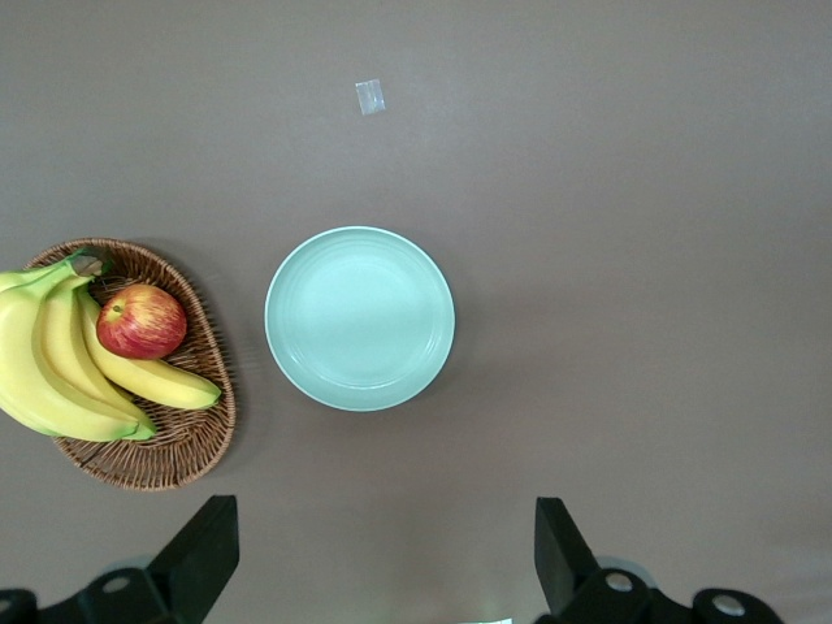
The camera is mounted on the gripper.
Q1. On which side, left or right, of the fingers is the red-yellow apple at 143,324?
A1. Left

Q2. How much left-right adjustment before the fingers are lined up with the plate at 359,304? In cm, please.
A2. Left: 5.6 centimetres

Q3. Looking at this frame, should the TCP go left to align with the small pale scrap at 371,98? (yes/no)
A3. Yes

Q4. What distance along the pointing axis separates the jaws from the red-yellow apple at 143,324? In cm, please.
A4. 31.1 centimetres

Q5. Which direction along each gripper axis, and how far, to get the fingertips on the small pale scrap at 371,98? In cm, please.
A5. Left: 3.9 centimetres, up: 25.1 centimetres, forward: 36.0 centimetres

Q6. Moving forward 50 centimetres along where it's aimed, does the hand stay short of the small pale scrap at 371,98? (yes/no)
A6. No

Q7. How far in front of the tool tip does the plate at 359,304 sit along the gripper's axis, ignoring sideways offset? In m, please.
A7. 0.383 metres

